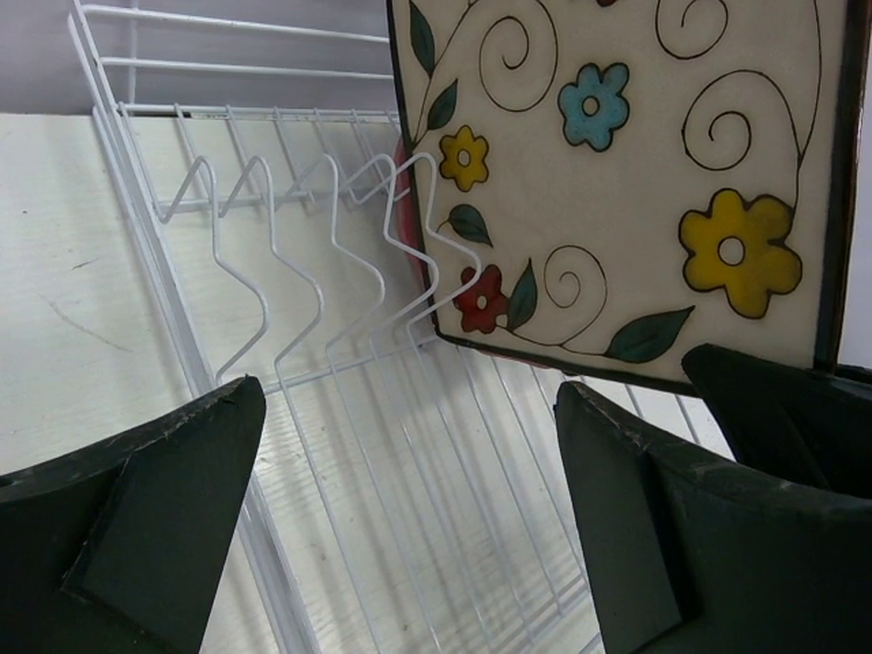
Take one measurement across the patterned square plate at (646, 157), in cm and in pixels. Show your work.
True size ≈ 18.4 cm
Edge pixels: (436, 195), (853, 195)
Apparent size = 853 − 436 = 417 px
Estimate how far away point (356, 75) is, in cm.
34.4
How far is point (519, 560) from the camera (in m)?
0.35
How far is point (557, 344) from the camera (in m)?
0.27
